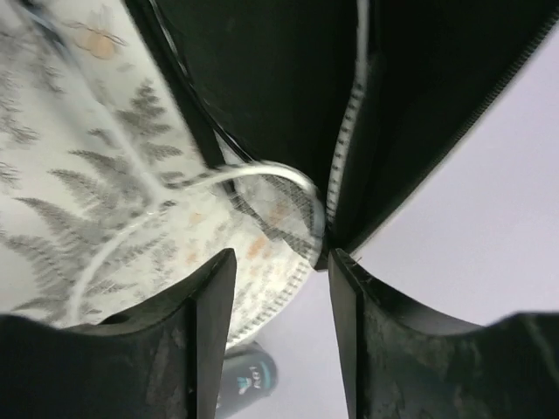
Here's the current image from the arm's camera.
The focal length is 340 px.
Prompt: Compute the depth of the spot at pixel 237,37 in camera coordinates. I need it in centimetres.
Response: 19.3 centimetres

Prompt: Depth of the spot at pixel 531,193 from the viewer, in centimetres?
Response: 46.9 centimetres

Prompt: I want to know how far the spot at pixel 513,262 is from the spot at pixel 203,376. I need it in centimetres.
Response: 49.4 centimetres

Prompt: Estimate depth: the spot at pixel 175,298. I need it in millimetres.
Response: 89 millimetres

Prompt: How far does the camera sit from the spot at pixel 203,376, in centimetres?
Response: 9.4 centimetres

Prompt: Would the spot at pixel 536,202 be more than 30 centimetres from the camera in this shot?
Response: yes

